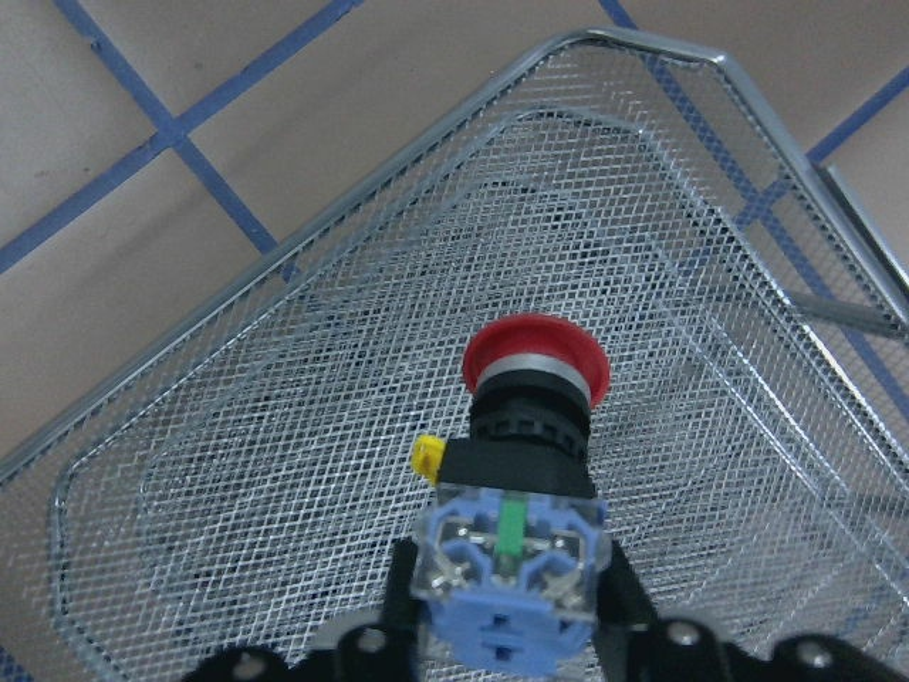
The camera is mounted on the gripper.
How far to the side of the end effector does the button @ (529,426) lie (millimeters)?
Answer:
It comes to 6 millimeters to the right.
